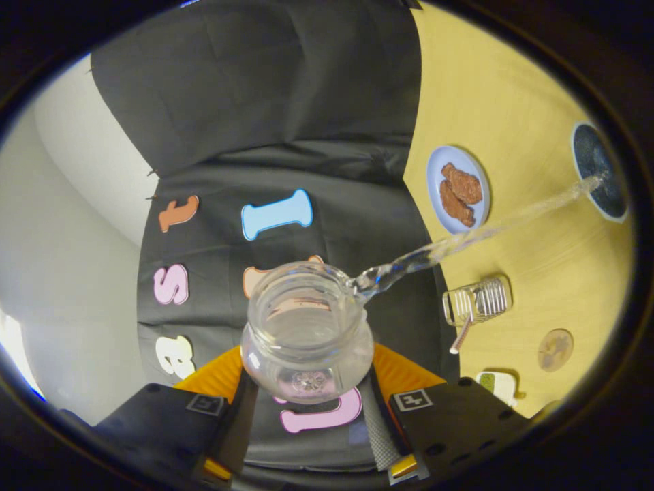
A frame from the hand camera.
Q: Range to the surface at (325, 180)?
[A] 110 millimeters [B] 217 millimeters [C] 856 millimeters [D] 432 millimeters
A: [C]
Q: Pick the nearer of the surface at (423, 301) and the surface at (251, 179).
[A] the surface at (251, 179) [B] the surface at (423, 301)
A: [B]
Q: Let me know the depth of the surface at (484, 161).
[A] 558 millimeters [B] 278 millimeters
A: [B]
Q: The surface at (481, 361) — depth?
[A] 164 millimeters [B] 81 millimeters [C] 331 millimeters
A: [C]
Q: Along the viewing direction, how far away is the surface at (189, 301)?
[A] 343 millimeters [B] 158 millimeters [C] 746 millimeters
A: [C]
